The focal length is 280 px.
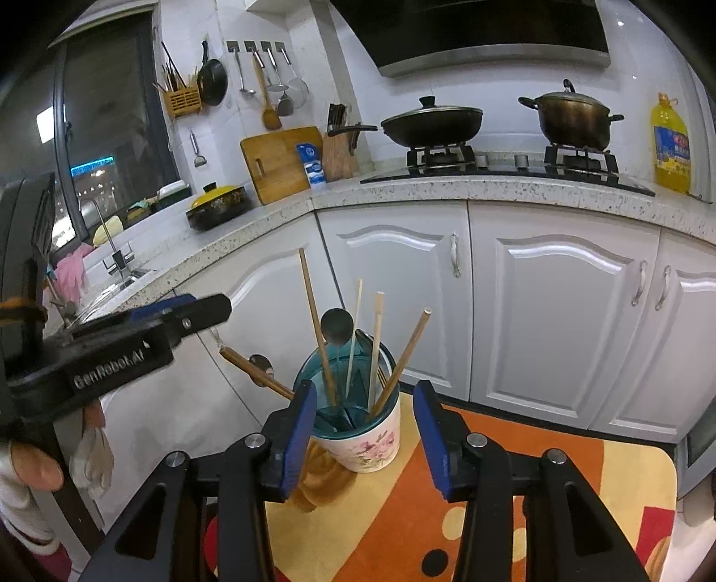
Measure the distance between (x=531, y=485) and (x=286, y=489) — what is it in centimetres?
8.0

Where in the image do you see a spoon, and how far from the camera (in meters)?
(336, 325), 0.313 meters

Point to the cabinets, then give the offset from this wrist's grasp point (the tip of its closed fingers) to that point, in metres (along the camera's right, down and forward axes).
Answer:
(559, 313), offset (0.456, -0.046, 0.386)

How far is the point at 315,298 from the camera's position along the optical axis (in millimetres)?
855

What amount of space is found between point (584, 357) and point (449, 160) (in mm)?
683

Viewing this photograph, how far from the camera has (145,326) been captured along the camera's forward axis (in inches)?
3.43

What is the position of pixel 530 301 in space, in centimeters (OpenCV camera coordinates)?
(39.3, -3.7, 54.9)

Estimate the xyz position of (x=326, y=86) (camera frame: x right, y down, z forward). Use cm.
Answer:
(-14.7, -100.1, 87.3)

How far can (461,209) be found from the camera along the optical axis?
1.743 ft

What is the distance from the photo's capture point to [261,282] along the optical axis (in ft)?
2.233

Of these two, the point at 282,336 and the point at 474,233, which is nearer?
the point at 474,233

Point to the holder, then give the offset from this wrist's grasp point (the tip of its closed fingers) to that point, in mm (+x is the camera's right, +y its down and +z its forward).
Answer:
(373, 440), offset (12, 88, 131)

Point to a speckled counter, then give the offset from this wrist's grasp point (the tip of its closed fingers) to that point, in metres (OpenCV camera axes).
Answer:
(447, 190), offset (0.178, -0.297, 0.374)

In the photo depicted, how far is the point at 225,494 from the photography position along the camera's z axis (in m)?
0.058

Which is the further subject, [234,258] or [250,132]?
[250,132]

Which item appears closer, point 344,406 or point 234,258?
point 344,406

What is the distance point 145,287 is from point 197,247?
0.186 m

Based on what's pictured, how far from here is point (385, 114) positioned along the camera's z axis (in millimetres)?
966

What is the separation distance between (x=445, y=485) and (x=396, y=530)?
0.251m

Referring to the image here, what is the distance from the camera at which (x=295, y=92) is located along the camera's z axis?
85.7 centimetres

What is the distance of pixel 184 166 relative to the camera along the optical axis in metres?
0.863
